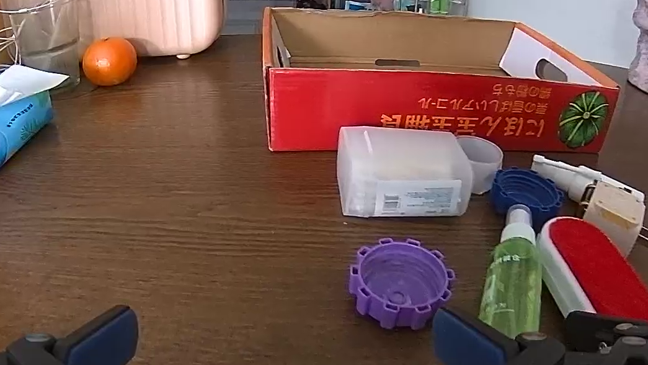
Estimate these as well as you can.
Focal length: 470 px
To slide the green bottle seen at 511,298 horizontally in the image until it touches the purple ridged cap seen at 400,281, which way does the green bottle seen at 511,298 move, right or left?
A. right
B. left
B
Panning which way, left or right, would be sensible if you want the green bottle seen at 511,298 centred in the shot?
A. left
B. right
B
